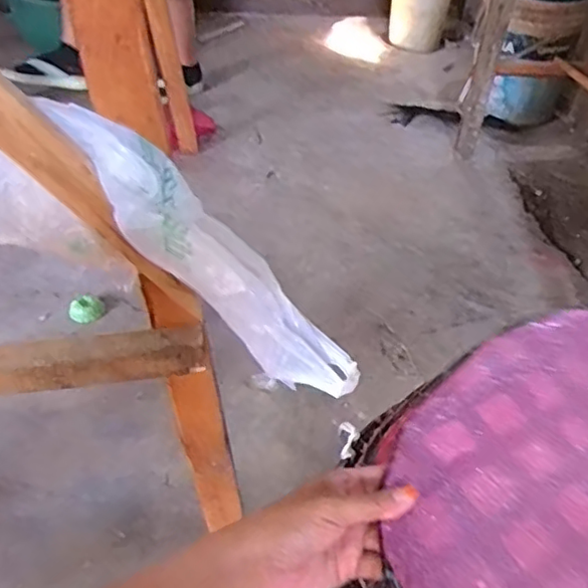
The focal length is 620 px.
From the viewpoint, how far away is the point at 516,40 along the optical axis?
1.853 meters

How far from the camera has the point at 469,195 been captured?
1659mm

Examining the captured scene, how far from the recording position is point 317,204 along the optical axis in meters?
1.491

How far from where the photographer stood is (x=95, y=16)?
0.368m

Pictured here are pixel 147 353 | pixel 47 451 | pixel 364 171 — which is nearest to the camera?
pixel 147 353

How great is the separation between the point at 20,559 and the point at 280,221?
32.38 inches

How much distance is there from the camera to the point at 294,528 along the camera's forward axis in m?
0.376

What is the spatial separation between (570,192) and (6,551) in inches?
63.42

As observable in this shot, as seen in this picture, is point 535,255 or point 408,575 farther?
point 535,255

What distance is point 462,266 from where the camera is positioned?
1.386m

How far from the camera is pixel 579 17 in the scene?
6.231ft

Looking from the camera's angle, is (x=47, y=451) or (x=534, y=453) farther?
(x=47, y=451)

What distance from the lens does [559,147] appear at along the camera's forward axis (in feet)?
6.339

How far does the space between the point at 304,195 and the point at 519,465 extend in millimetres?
1178

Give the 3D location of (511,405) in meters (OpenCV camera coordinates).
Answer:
(0.161, 0.083, 0.440)

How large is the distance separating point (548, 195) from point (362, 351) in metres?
0.927

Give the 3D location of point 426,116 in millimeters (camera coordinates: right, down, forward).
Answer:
(436, -568, 2037)

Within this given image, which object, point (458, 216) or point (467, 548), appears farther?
point (458, 216)

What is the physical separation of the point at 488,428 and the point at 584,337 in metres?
0.110

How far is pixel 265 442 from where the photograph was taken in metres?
1.015

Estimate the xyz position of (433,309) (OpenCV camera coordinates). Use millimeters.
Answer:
(295, 33, 1277)

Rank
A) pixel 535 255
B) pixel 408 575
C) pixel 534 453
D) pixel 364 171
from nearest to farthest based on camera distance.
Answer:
pixel 408 575 < pixel 534 453 < pixel 535 255 < pixel 364 171

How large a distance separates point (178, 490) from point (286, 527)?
596 millimetres
